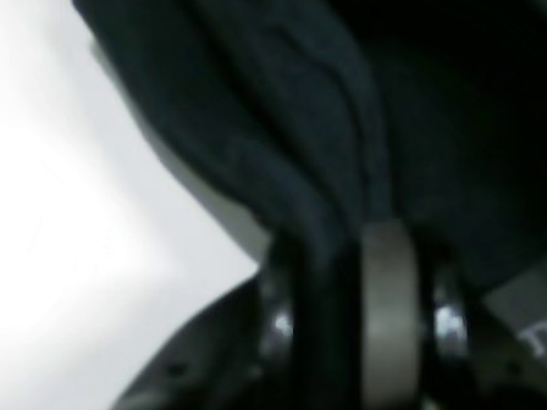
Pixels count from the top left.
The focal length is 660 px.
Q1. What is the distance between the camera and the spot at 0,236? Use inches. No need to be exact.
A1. 5 in

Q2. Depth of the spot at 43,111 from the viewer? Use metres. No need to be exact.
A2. 0.13 m

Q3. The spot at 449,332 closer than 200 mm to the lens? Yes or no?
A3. yes

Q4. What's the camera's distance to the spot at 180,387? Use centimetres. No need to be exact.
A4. 8 cm

